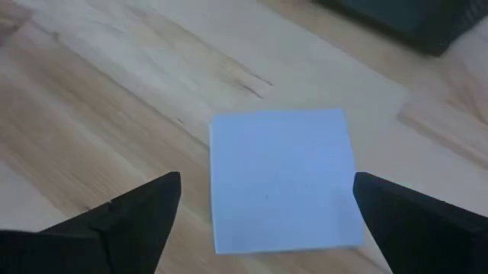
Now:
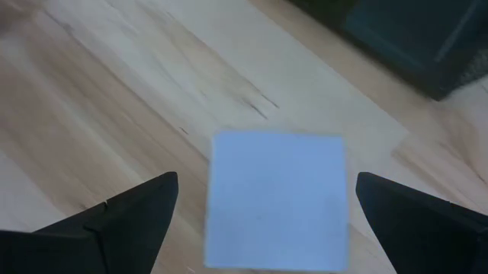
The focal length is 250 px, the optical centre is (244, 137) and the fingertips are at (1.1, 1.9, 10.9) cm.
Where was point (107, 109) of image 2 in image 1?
[102, 109]
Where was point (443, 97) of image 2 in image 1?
[443, 51]
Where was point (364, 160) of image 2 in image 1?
[368, 129]
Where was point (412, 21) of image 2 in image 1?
out of view
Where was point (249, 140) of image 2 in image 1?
[247, 121]
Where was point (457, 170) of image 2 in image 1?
[466, 124]
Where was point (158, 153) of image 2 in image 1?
[156, 145]
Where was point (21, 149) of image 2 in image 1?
[20, 157]
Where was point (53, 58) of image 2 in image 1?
[45, 66]
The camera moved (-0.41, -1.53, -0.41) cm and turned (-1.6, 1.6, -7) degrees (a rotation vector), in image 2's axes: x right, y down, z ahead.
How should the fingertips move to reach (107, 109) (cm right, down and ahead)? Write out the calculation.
Same point in image 1: (102, 109)
Lens distortion: small
Without the rotation = (102, 109) rotated by (1.6, -1.6, 7) degrees = (97, 83)
Shift in y = 83 − 109 = -26 px
Pixels from centre = 83 − 137 = -54 px
Depth = (focal length × move down − pixels from centre × move ahead) / shift = (250 × (-1.53) − (-54) × (-0.41)) / (-26) = (-382.5 − 22.14) / (-26) = -404.64 / (-26) = 15.6 cm
Right of the camera = (x − centre x) × depth / focal length = (107 − 244) × 15.6 / 250 = -8.5 cm
Down from the camera = (y − centre y) × depth / focal length = (109 − 137) × 15.6 / 250 = -1.7 cm
Offset = (right, down, depth) − fingertips = (-8.5, -1.7, 15.6) − (1.1, 1.9, 10.9) = (-9.6, -3.6, 4.7) cm
Would closing now pinch that exact spot? no
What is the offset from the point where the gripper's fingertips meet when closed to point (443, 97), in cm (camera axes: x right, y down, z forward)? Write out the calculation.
Same point in image 1: (443, 51)
Lens distortion: small
Without the rotation = (443, 51) rotated by (1.6, -1.6, 7) degrees = (443, 69)
Shift in y = 69 − 97 = -28 px
Pixels from centre = 69 − 137 = -68 px
Depth = (focal length × move down − pixels from centre × move ahead) / shift = (250 × (-1.53) − (-68) × (-0.41)) / (-28) = (-382.5 − 27.88) / (-28) = -410.38 / (-28) = 14.7 cm
Right of the camera ≈ 11.9 cm
Down from the camera ≈ -2.4 cm
Offset = (right, down, depth) − fingertips = (11.9, -2.4, 14.7) − (1.1, 1.9, 10.9) = (10.8, -4.3, 3.8) cm
Would closing now pinch that exact spot? no
